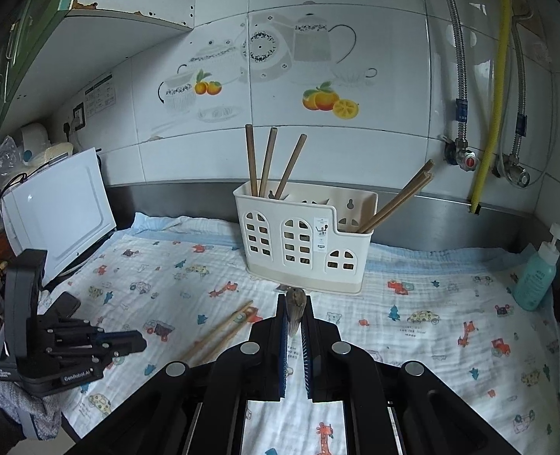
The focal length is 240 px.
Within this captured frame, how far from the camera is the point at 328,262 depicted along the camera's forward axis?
323 mm

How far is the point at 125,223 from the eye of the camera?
635 mm

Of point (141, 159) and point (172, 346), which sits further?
point (141, 159)

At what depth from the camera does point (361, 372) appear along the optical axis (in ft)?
0.195

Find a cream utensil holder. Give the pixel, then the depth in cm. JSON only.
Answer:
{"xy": [303, 235], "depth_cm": 31.4}

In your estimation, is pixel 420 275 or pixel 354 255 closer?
pixel 354 255

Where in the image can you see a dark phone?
(65,304)

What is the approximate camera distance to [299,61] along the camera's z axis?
0.353 metres

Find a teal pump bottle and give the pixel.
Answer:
(534, 281)

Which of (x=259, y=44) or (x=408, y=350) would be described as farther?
(x=259, y=44)

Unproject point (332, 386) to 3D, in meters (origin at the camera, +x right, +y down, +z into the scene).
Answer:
(0.016, 0.050, 0.061)

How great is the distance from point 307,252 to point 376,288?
0.130 metres

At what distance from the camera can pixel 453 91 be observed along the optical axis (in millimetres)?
292

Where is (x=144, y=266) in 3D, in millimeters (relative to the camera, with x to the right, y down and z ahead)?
(-277, 76, 426)

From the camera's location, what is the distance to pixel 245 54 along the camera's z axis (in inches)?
14.45

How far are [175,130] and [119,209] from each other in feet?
1.107

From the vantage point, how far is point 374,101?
0.355m

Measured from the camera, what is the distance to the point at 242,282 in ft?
1.245

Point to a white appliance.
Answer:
(59, 219)

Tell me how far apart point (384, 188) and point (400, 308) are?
0.223 meters

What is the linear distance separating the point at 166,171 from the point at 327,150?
39.0 cm
